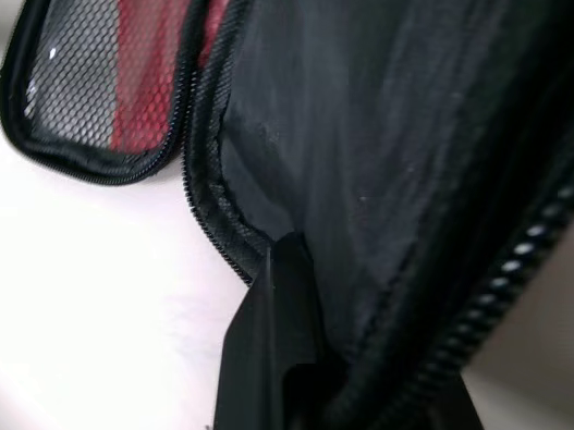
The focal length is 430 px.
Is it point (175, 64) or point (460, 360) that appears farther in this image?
point (175, 64)

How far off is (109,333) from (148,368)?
2.4cm

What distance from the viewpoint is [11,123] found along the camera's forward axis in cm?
19.1

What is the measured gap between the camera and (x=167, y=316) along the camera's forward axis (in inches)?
5.80

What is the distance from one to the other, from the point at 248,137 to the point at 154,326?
0.253 feet

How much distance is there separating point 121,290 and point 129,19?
0.101 metres

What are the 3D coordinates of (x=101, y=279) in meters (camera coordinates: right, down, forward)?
(-0.073, 0.025, 0.167)

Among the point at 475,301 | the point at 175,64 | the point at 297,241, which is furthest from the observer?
the point at 175,64

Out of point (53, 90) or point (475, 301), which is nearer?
point (475, 301)

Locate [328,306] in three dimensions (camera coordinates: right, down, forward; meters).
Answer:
(0.007, 0.015, 0.070)

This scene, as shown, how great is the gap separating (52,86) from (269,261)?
157 millimetres

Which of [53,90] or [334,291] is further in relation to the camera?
[53,90]

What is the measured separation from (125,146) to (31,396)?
114 mm

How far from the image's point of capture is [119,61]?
0.153 metres

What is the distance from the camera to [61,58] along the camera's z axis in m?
0.170

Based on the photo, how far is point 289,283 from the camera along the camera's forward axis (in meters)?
0.072

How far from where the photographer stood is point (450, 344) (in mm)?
61

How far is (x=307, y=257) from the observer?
3.20 inches

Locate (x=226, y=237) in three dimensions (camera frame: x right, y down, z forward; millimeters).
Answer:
(-16, 6, 112)

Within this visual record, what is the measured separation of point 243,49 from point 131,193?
7.3 cm

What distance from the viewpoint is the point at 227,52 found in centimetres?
13.0

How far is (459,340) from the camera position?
0.061m

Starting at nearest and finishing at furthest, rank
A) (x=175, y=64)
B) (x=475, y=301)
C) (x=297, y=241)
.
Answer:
(x=475, y=301) < (x=297, y=241) < (x=175, y=64)
